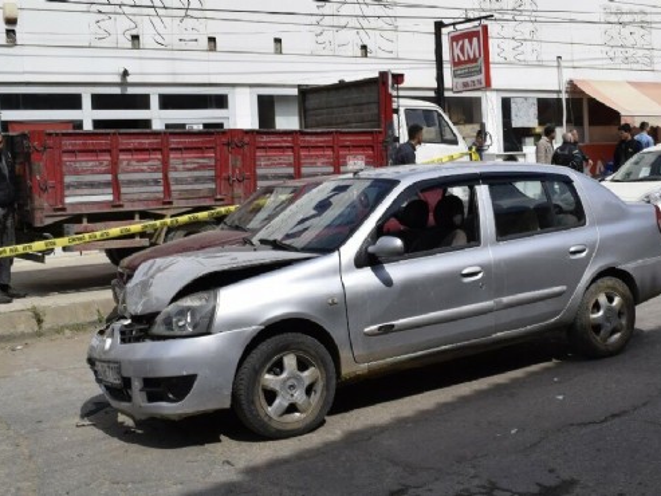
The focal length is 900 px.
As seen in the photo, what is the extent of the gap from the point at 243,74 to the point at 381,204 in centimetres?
1264

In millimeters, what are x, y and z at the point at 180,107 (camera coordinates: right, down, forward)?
(-2842, -2653, 17190)

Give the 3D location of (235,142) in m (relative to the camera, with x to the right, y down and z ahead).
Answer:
(-1.21, -1.34, 11.51)

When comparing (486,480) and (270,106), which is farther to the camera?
(270,106)

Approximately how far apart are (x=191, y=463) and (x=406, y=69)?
53.8 ft

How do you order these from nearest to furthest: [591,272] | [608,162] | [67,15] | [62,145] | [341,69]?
[591,272]
[62,145]
[67,15]
[341,69]
[608,162]

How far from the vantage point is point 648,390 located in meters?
5.93

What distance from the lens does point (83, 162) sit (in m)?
10.6

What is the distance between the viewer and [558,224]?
6.53 m

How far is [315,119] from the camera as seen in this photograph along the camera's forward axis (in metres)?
14.7

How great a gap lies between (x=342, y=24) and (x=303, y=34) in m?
1.04

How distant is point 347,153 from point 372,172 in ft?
19.9

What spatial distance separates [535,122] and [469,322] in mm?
18540

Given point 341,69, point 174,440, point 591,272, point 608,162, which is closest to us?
point 174,440

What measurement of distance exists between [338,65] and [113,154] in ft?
30.8

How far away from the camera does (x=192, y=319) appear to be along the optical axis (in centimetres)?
513

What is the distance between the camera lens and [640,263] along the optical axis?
22.7ft

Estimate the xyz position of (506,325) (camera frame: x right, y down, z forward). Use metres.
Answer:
(1.20, 0.53, 6.14)

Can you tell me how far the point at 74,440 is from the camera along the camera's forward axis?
5.64m

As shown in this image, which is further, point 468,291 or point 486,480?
point 468,291

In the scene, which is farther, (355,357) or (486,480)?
(355,357)

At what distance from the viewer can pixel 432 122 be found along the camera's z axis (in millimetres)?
14078

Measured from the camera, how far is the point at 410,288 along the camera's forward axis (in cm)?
568
